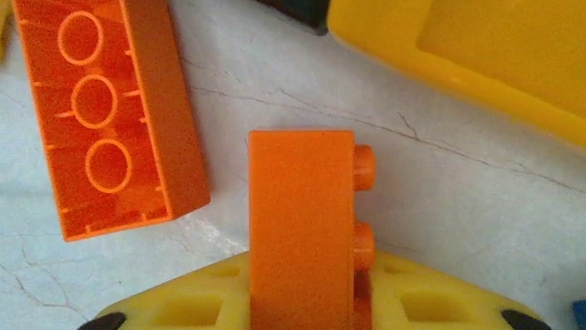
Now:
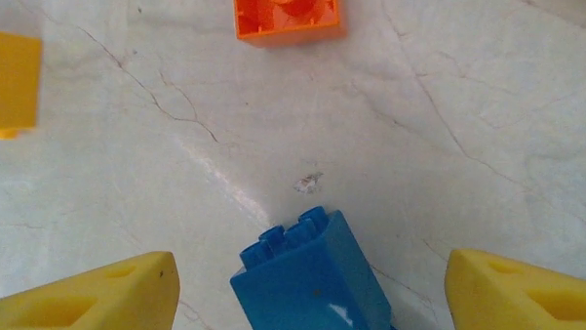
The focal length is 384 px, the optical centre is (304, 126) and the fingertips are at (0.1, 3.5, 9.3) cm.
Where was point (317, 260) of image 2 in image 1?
out of view
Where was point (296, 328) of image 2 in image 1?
out of view
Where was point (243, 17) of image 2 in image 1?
[68, 214]
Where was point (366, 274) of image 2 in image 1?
out of view
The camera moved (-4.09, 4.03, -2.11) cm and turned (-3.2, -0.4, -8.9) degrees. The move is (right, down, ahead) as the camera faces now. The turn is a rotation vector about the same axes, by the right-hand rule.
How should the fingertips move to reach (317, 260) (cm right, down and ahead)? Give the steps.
Match in image 1: out of view, so can't triangulate
Depth by eye ~ 10.4 cm
Right of the camera = (x - centre x) * depth / focal length = (317 - 304) * 10.4 / 384 = 0.4 cm
Down from the camera = (y - centre y) * depth / focal length = (260 - 126) * 10.4 / 384 = 3.6 cm
From the fingertips = (right, down, depth) - fingertips = (0.4, 3.6, 10.4) - (0.1, 3.5, 9.3) = (0.3, 0.1, 1.1) cm
Is that point where the fingertips would close? maybe
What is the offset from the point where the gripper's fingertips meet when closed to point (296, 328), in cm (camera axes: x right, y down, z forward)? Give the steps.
Match in image 1: out of view, so can't triangulate
Depth by eye ~ 10.6 cm
Right of the camera = (x - centre x) * depth / focal length = (296 - 304) * 10.6 / 384 = -0.2 cm
Down from the camera = (y - centre y) * depth / focal length = (328 - 126) * 10.6 / 384 = 5.6 cm
From the fingertips = (right, down, depth) - fingertips = (-0.2, 5.6, 10.6) - (0.1, 3.5, 9.3) = (-0.3, 2.1, 1.3) cm
Is that point where the fingertips would close? no
